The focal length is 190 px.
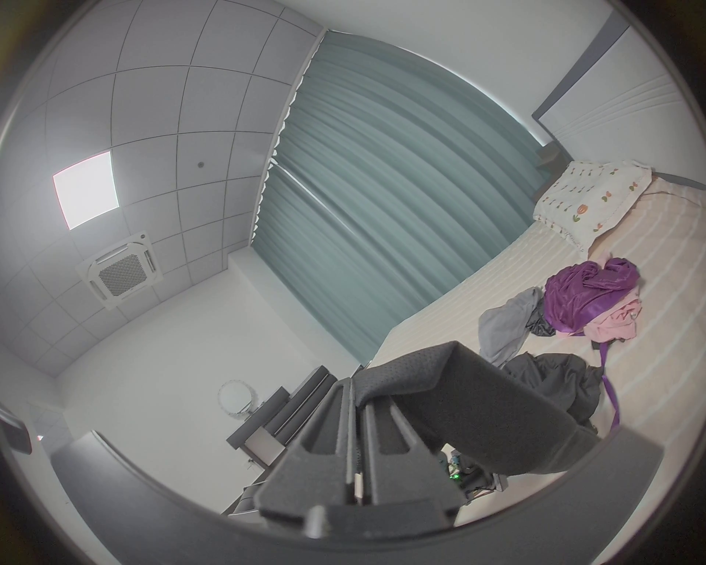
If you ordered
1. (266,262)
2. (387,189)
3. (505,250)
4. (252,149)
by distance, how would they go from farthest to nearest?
(266,262)
(252,149)
(387,189)
(505,250)

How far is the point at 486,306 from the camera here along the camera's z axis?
0.78m

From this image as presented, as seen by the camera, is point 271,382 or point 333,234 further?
point 271,382

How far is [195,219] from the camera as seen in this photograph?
1.86 metres

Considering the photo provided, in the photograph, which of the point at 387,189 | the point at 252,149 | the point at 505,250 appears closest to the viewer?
the point at 505,250

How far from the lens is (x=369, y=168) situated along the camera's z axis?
1.58 metres

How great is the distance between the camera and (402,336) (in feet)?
4.74

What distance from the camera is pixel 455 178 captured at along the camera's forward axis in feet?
4.18

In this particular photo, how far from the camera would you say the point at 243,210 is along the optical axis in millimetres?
2467

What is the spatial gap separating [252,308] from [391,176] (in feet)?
9.23

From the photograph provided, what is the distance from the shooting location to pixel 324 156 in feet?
5.69

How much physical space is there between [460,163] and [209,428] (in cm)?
395.0

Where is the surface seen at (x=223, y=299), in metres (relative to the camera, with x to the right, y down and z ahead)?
(-2.136, 0.289, 2.784)

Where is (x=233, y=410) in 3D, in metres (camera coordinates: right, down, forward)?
(-1.606, 1.729, 2.009)

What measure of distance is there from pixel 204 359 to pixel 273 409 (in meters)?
1.23

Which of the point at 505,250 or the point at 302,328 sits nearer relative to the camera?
the point at 505,250

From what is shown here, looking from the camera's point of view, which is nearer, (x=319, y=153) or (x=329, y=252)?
(x=319, y=153)

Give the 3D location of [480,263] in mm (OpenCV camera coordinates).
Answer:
(1107, -167, 1449)

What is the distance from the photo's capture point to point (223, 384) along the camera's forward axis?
6.983ft

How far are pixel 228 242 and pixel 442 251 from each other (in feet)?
9.94

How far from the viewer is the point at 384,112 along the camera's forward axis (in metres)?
1.27

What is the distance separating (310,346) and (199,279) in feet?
7.15

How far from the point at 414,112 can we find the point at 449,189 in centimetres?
70.0
